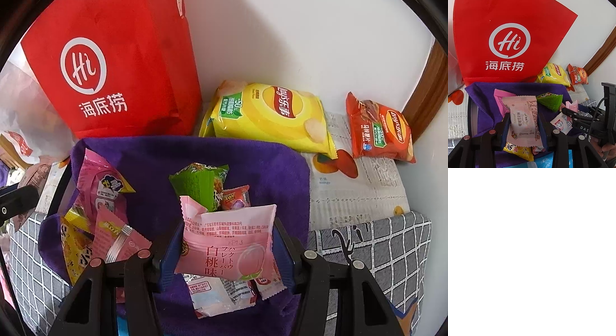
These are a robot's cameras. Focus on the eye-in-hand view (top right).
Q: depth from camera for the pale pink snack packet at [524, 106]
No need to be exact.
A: 12 centimetres
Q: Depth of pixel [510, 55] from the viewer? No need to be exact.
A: 18 centimetres
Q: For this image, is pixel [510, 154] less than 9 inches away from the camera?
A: yep
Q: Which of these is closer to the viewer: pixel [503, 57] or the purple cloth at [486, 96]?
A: pixel [503, 57]
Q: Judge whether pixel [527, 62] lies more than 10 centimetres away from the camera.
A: yep
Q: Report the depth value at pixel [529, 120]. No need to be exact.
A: 10 centimetres
